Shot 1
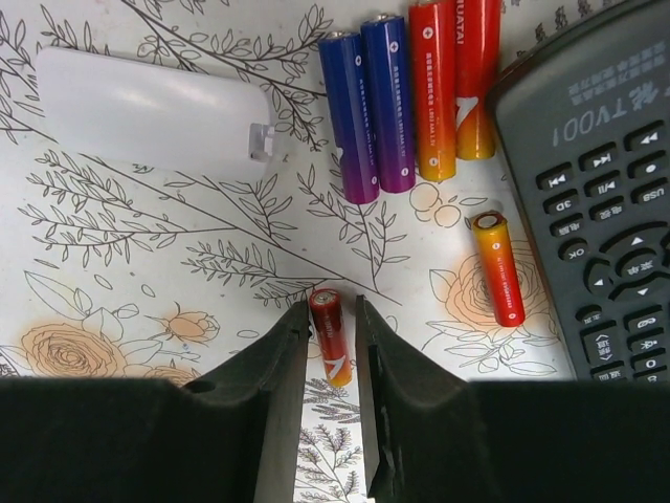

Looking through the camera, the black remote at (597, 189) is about 10 centimetres away.
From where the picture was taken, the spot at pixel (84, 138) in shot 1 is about 11 centimetres away.
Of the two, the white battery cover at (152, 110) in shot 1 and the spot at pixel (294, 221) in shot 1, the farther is the spot at pixel (294, 221) in shot 1.
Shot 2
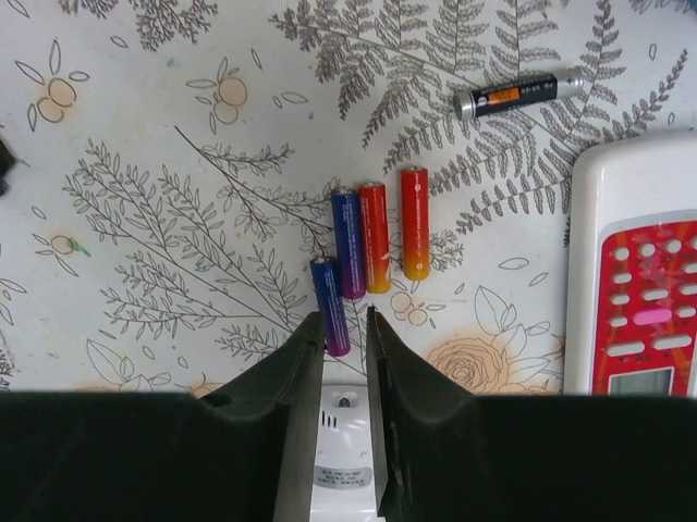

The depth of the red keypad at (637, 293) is 16 centimetres.
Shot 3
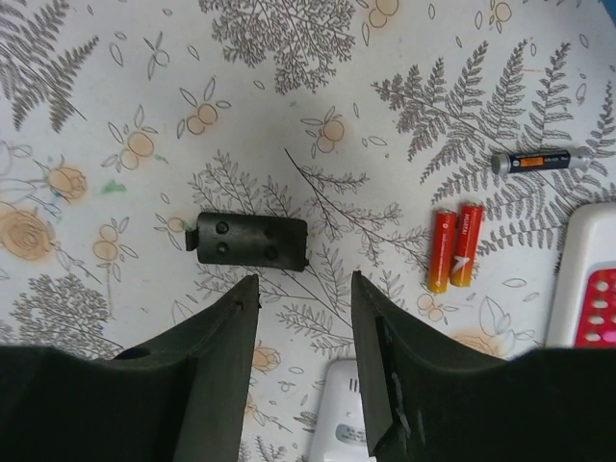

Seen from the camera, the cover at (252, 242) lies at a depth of 19 centimetres.
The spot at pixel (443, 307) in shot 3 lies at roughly 21 centimetres from the camera.
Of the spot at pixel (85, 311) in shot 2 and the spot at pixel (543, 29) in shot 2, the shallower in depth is the spot at pixel (543, 29) in shot 2.
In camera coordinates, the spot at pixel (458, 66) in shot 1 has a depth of 10 centimetres.
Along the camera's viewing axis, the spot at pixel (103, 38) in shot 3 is 17 centimetres out.
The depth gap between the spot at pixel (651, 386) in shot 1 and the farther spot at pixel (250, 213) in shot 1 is 9 centimetres.
